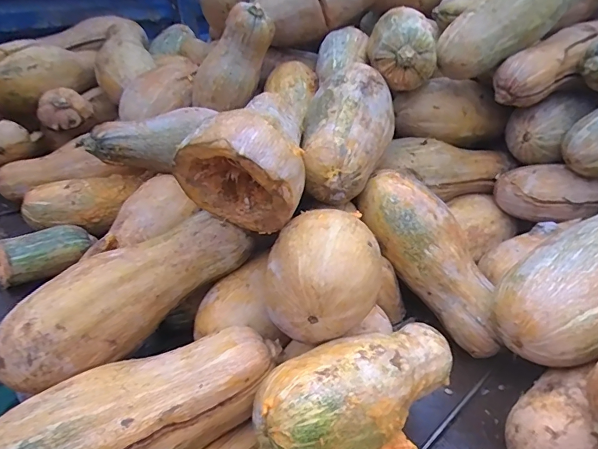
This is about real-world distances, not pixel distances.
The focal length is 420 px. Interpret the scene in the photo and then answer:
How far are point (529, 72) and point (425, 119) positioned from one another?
0.18 meters

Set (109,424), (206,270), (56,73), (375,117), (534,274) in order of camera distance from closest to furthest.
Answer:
1. (109,424)
2. (534,274)
3. (206,270)
4. (375,117)
5. (56,73)

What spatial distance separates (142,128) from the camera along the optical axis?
0.80 m

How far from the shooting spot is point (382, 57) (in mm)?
637

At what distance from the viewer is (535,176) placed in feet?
2.29

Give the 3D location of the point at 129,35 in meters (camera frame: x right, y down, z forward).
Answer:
(-0.406, -0.454, 1.031)

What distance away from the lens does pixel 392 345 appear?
446mm

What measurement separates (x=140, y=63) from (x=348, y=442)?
2.905 feet

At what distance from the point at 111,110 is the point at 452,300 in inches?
33.36

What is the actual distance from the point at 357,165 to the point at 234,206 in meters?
0.17

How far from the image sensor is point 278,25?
84.2 cm

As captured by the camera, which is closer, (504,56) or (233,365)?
(233,365)

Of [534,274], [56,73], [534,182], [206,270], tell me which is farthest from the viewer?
[56,73]

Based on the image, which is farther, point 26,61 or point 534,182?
point 26,61

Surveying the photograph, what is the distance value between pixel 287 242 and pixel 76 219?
504 millimetres

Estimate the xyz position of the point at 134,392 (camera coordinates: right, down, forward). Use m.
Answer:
(-0.157, 0.161, 0.412)

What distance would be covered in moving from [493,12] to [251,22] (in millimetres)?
413

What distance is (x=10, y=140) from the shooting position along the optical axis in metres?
0.89

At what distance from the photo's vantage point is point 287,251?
0.46 meters

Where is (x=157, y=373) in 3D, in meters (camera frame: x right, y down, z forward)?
(-0.142, 0.150, 0.431)

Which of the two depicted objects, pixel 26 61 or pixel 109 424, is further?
pixel 26 61

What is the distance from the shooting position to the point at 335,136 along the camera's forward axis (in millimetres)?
582

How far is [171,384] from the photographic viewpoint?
1.374 feet
